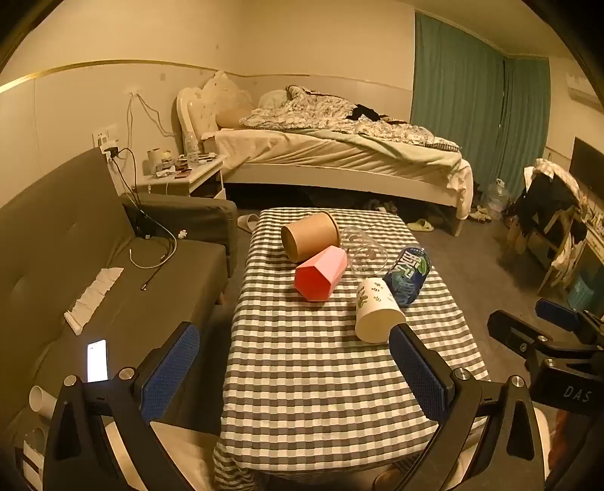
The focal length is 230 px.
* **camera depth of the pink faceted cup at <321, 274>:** 0.34 m.
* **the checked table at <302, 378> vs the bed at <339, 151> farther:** The bed.
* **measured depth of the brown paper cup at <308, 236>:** 0.41 m.
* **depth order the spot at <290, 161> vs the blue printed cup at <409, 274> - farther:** The spot at <290, 161>.
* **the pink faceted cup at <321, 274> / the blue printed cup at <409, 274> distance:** 0.14 m.
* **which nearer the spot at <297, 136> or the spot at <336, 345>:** The spot at <336, 345>.
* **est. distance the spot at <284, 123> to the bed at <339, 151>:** 0.42 m.
